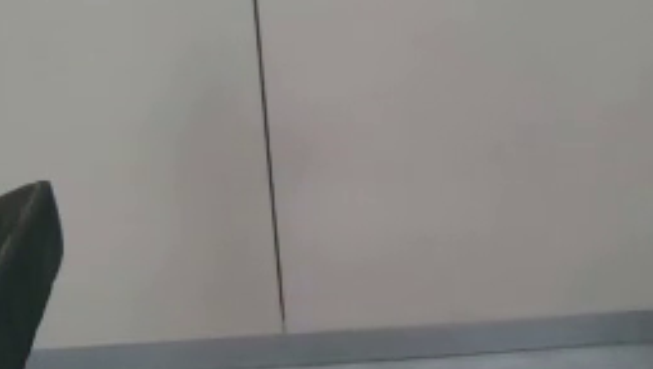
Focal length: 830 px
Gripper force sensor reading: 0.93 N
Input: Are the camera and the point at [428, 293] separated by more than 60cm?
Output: Yes.
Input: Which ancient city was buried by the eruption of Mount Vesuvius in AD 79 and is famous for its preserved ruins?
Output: Pompeii
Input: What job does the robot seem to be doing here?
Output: No clear task can be made out, as the view is mostly a plain pale surface.
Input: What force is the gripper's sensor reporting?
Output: The gripper force sensor reports 0.93 N.
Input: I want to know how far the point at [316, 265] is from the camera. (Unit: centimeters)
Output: 81.5cm.
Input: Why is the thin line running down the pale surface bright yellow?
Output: The line is actually dark, close to black, not bright yellow.
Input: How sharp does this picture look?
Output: Rather soft and low-resolution
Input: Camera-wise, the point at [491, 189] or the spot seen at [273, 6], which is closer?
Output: The spot seen at [273, 6].
